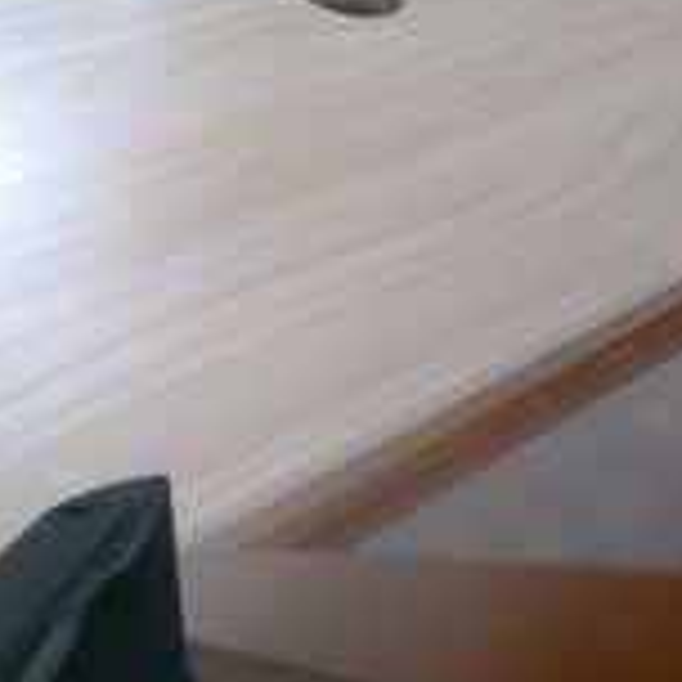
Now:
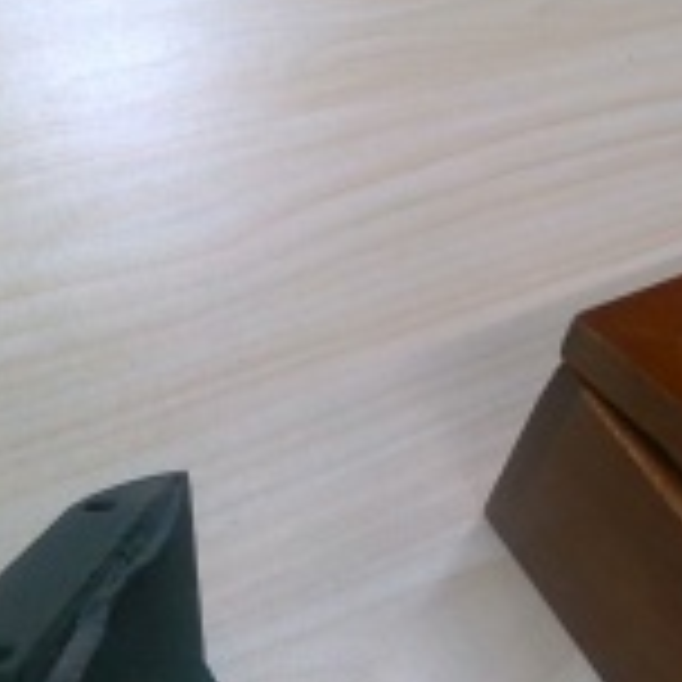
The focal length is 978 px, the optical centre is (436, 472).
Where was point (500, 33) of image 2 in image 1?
[192, 204]
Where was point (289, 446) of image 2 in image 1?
out of view
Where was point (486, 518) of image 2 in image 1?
out of view
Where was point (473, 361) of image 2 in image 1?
hidden
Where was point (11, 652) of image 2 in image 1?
on the gripper
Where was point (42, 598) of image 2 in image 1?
on the gripper
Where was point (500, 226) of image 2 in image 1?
[183, 407]
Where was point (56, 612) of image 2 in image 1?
on the gripper
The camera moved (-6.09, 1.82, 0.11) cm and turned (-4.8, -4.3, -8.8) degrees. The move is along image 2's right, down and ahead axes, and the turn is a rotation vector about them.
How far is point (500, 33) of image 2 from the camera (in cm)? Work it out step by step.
Same point in image 1: (192, 204)
Lens distortion: small
Without the rotation = (192, 204) rotated by (4.8, 4.3, 8.8) degrees = (313, 89)
Disparity in x = 313 - 500 = -187 px
Pixels from centre = 313 - 436 = -123 px
Depth = (focal length × move right - pixels from centre × move ahead) / disparity = (978 × (-6.09) - (-123) × 0.11) / (-187) = (-5956.02 - (-13.53)) / (-187) = -5942.49 / (-187) = 31.8 cm
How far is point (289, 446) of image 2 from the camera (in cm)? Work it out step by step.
Same point in image 1: out of view, so can't triangulate
Estimated depth ≈ 21.1 cm
